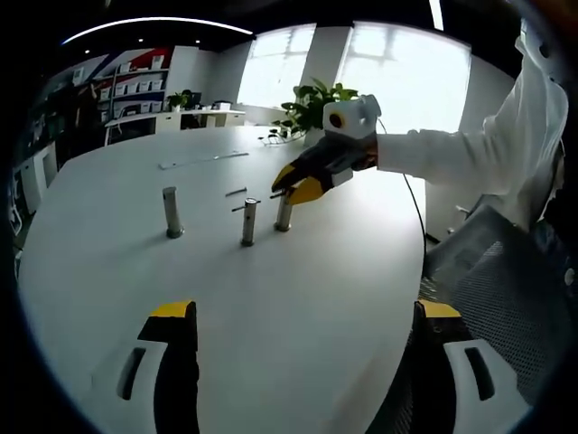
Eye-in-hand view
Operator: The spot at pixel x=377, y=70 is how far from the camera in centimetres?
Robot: Its depth is about 184.2 cm.
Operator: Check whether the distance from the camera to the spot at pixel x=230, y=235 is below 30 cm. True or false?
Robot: True.
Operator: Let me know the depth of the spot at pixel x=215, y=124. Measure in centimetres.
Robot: The depth is 292.0 cm.
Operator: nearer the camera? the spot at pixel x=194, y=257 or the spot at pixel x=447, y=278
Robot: That's the spot at pixel x=194, y=257.
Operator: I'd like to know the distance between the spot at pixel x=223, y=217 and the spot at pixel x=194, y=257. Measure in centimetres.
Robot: Estimated: 9.2 cm.
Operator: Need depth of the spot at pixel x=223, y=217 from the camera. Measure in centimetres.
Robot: Looks like 27.9 cm.
